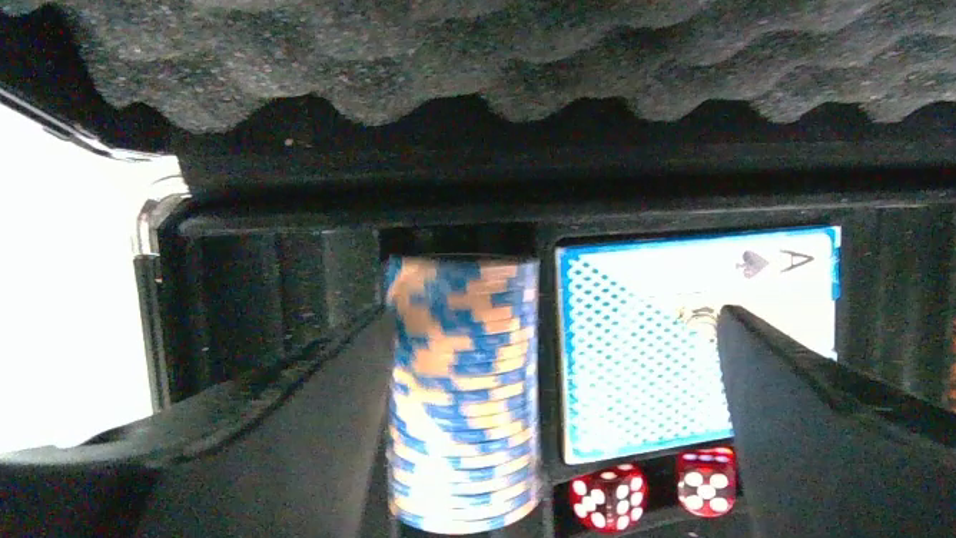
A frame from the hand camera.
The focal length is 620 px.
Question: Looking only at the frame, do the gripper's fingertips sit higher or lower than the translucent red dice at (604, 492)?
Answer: In the frame, the gripper's fingertips appear higher than the translucent red dice at (604, 492).

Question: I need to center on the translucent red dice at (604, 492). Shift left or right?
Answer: It's right for the translucent red dice at (604, 492).

